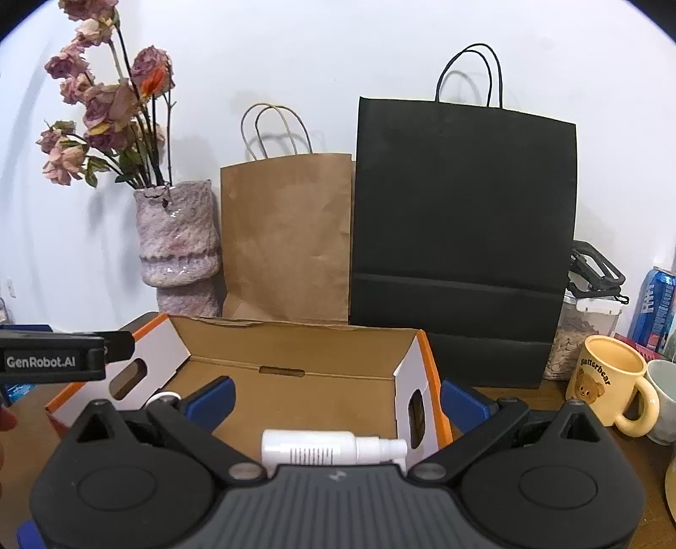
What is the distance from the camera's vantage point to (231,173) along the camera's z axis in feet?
1.36

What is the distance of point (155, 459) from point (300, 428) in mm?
257

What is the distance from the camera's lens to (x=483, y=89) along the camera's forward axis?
0.33 metres

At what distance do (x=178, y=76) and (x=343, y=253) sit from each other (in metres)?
0.46

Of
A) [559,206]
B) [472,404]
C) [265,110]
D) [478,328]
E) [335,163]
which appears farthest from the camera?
[265,110]

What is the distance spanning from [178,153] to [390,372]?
497mm

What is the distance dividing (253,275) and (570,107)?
1.776 ft

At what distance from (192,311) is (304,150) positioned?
294mm

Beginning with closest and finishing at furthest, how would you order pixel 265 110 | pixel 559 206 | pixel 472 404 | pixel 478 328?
1. pixel 472 404
2. pixel 559 206
3. pixel 478 328
4. pixel 265 110

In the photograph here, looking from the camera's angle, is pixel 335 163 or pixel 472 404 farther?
pixel 335 163

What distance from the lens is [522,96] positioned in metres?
0.31

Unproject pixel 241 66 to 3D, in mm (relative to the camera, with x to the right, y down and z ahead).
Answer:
(-158, -384, 378)

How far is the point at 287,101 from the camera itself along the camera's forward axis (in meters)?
0.39

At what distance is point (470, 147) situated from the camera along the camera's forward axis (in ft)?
0.91

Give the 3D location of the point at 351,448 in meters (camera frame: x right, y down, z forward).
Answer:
(0.007, 0.090, 0.184)

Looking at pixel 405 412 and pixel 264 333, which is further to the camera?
pixel 264 333

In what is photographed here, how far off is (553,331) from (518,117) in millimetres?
246

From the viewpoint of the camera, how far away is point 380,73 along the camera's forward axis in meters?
0.35

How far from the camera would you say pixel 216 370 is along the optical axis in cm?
37.7

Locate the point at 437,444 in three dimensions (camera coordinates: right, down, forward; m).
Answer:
(0.067, 0.096, 0.193)

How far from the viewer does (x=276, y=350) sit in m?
0.38

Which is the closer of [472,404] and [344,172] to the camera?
[472,404]

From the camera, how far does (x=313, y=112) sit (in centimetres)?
39.1
